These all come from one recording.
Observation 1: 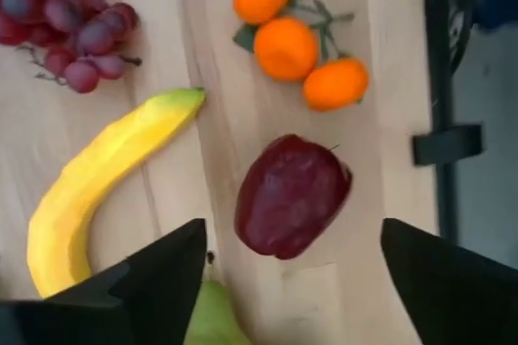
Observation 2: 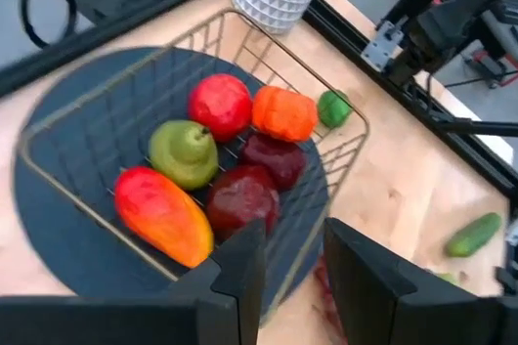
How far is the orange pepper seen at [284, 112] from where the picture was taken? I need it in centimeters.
About 34.4 cm.
